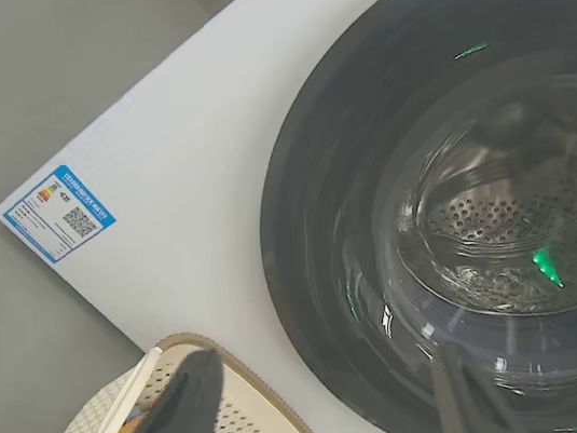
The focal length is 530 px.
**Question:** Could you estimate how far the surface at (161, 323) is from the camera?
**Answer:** Looks like 56.2 cm.

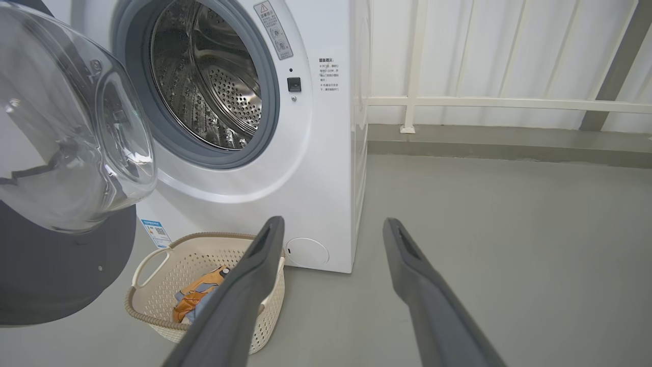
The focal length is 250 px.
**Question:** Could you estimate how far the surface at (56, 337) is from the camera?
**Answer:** Looks like 50.8 cm.

